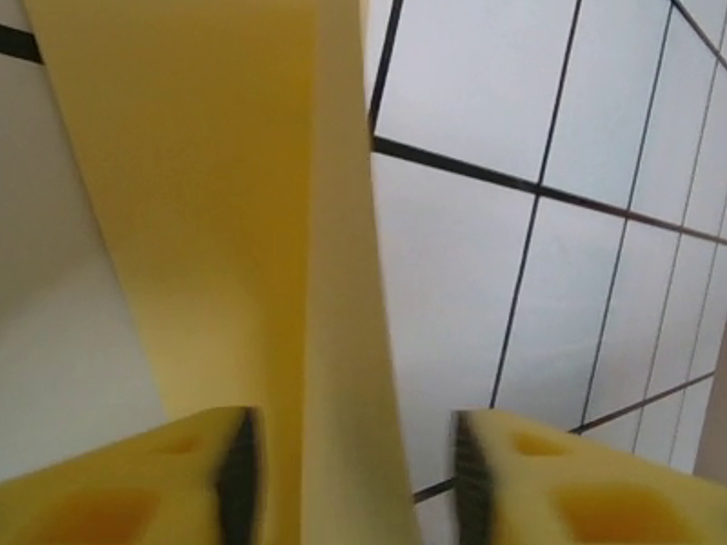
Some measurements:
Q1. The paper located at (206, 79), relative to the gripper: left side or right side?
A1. left

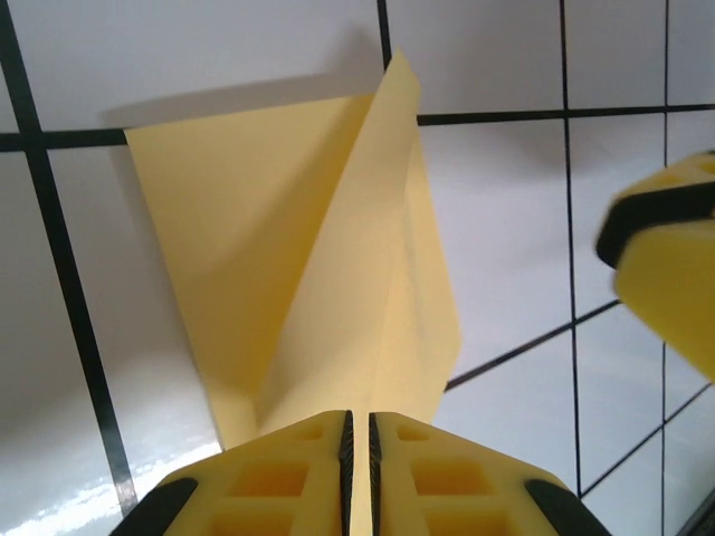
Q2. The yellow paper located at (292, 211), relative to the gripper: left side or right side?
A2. left

